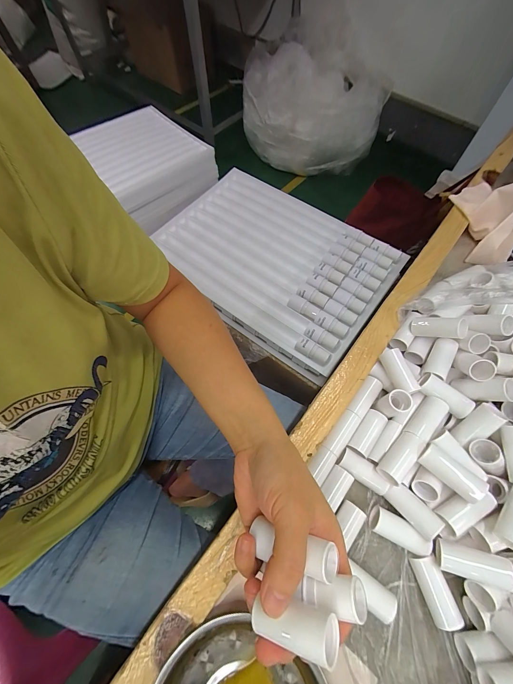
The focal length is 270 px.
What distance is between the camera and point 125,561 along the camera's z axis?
32.1cm

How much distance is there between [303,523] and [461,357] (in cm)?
23.5

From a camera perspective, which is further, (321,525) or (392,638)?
(392,638)

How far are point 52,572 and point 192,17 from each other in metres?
1.802

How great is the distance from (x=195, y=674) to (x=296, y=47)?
188.0cm

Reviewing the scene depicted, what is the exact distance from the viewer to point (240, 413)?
23.6cm

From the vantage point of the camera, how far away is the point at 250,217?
0.578 meters

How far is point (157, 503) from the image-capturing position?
1.276ft

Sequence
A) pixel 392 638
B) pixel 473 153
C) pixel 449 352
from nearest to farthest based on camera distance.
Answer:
pixel 392 638 → pixel 449 352 → pixel 473 153

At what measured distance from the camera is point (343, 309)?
0.465 metres

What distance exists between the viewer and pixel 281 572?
0.495 feet

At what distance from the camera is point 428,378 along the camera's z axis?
266 millimetres

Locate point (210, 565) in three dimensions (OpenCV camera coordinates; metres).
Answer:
(-0.037, 0.182, 0.216)

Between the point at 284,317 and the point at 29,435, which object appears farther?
the point at 284,317

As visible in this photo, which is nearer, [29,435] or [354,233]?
[29,435]

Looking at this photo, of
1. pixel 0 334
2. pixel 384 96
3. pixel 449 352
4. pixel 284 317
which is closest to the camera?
pixel 0 334

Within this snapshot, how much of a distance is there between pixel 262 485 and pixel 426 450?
0.154 metres

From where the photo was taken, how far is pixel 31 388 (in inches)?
7.47

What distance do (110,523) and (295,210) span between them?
0.642 metres

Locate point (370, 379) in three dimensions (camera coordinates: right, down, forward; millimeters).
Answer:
(121, 40, 282)

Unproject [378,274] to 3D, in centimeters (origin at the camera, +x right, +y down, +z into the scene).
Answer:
(22.5, -12.5, 49.4)

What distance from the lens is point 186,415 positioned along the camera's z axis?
0.404m

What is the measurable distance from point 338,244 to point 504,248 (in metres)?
0.251
